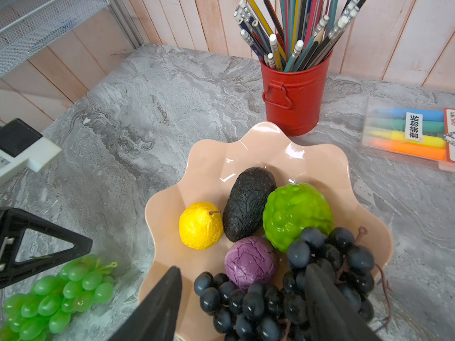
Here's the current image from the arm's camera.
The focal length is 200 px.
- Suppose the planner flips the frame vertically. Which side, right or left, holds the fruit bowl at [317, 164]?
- right
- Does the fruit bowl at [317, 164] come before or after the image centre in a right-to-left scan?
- before
